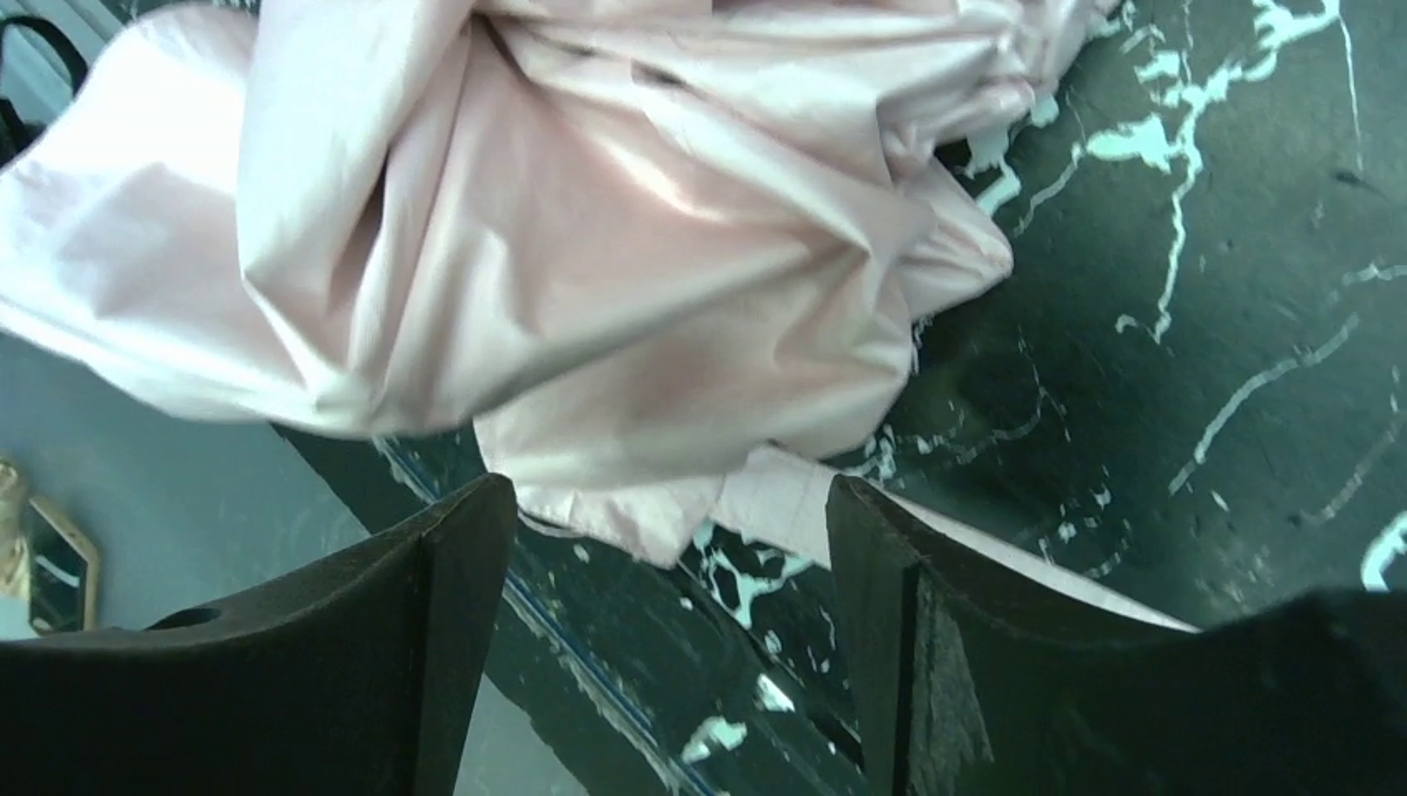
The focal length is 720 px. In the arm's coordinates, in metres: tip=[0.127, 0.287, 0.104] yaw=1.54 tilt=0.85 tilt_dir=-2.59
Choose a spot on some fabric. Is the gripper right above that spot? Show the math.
Fabric: at (588, 223)
Where the gripper would land: (738, 457)
Gap right in the picture ~ -0.010 m
Gap up in the picture ~ 0.054 m
Picture right, in the arm's axes = (cos(yaw), sin(yaw)) = (cos(1.54), sin(1.54)) = (0.031, 1.000)
Picture up, in the arm's axes = (-sin(yaw), cos(yaw)) = (-1.000, 0.031)
Move = gap right * picture right + gap up * picture up = -0.010 * (0.031, 1.000) + 0.054 * (-1.000, 0.031) = (-0.054, -0.008) m
Target = tip + move = (0.127, 0.287) + (-0.054, -0.008) = (0.073, 0.279) m
Distance to move = sqrt((-0.054)**2 + (-0.008)**2) = 0.055 m
Lined up (within 0.02 m)? 0.055 >= 0.02, so no
